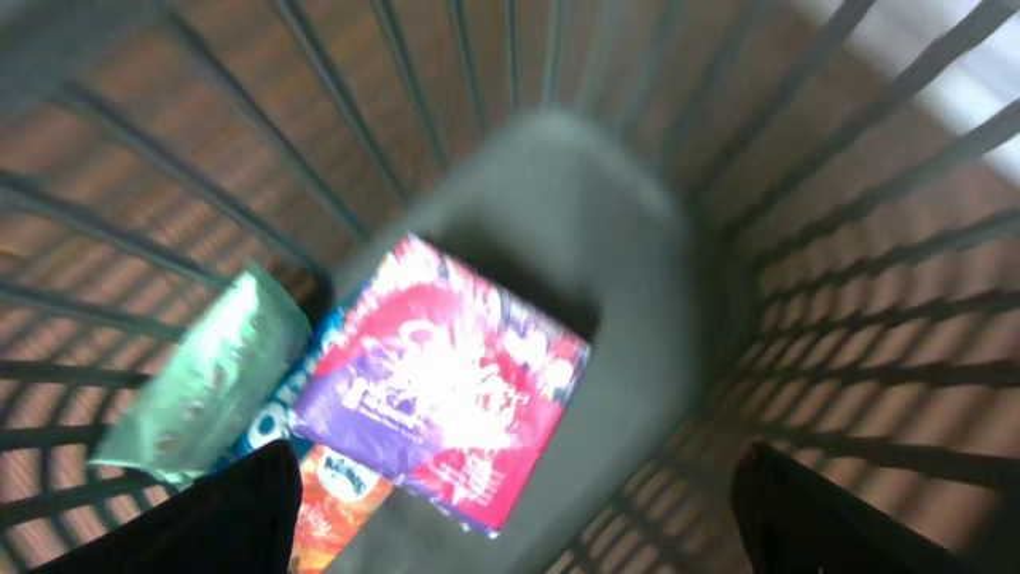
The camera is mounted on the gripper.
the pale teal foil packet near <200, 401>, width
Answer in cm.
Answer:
About 5.8 centimetres
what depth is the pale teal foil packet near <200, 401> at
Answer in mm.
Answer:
About 267 millimetres
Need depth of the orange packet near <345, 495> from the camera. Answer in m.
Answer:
About 0.303 metres
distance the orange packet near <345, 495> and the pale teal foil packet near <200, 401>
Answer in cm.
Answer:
About 9.7 centimetres
